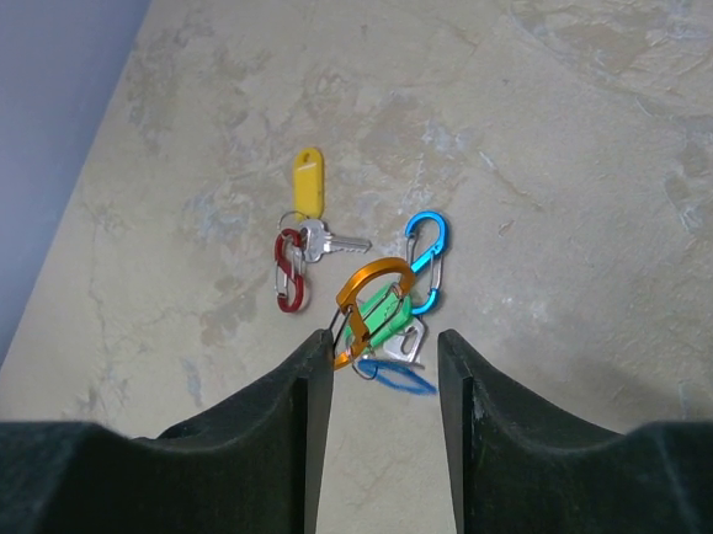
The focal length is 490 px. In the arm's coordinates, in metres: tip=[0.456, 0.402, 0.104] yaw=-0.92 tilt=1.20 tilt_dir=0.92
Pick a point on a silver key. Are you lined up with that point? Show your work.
Silver key: pixel (322, 243)
Where the gripper would land, going straight down: (490, 359)
Error right in the image ≈ -0.097 m
Error up in the image ≈ 0.071 m
Image right, in the arm's axes = (cos(yaw), sin(yaw)) = (cos(-0.92), sin(-0.92)) = (0.606, -0.796)
Image up, in the arm's axes = (-sin(yaw), cos(yaw)) = (0.796, 0.606)
Move = error right × image right + error up × image up = -0.097 × (0.606, -0.796) + 0.071 × (0.796, 0.606) = (-0.002, 0.120) m
New position = tip + move = (0.456, 0.402) + (-0.002, 0.120) = (0.454, 0.522) m
Length of the move = √((-0.002)² + 0.120²) = 0.120 m
Lined up (within 0.02 m)? 0.120 ≥ 0.02, so no
